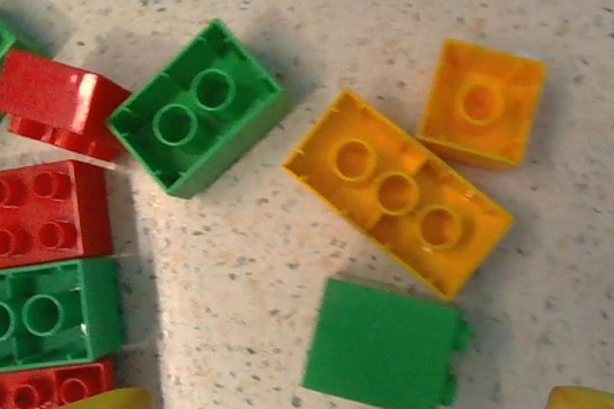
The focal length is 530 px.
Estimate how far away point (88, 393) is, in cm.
16.1
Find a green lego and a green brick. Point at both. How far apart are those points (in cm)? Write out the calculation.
Green lego: at (213, 101), depth: about 16.8 cm
Green brick: at (51, 313), depth: about 16.9 cm
Difference in the image plane: about 8.6 cm
Depth difference = 16.9 - 16.8 = 0.1 cm
Distance = sqrt(difference in the image plane^2 + depth difference^2) = sqrt(8.6^2 + 0.1^2) = 8.6 cm
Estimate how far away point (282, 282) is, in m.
0.180
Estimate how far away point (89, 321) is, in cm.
16.1
